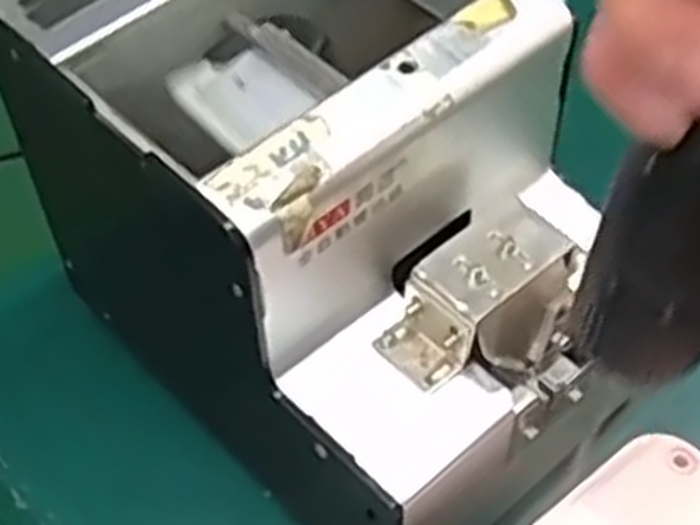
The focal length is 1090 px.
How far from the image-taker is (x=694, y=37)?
0.613 feet

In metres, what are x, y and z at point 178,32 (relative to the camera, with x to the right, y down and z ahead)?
(-0.052, -0.069, 0.339)

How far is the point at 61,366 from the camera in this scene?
41.0cm

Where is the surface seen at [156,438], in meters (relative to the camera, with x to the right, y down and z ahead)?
(-0.070, 0.064, 0.392)

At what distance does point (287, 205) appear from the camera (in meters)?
0.274

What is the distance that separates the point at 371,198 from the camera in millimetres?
297

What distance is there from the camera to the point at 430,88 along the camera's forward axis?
0.977 ft

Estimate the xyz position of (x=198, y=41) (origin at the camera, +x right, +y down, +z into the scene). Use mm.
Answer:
(-46, -67, 341)

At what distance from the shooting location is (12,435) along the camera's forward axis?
15.68 inches

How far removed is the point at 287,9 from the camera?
37.0 centimetres

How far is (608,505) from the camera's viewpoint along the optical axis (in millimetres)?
321

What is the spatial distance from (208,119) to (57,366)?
140mm

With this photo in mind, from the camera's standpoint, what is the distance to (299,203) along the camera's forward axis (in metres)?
0.276
